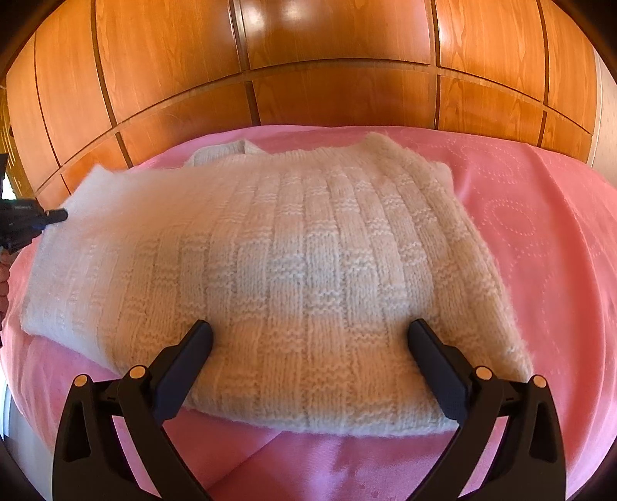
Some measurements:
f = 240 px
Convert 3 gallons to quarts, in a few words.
12 quarts

What distance separates the spot at (309, 58) from the camera? Reply in plain English.
Roughly 32.6 centimetres from the viewpoint.

what is distance of the spot at (102, 253) to the camera
Reply in plain English.
13.1 centimetres, roughly.

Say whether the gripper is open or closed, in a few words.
The gripper is open.

what is distance of the cream knitted sweater at (278, 251) to the camera
Reply in plain English.
It's 11.8 centimetres away.

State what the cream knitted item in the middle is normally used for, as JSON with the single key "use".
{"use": "keeping warm"}

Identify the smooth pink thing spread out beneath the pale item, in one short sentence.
It is a pink fabric cover.

What depth would a depth sensor at the camera report for the spot at (155, 330)? Reply in plain English.
10.4 centimetres, roughly.

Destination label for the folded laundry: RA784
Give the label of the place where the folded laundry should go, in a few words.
RA784

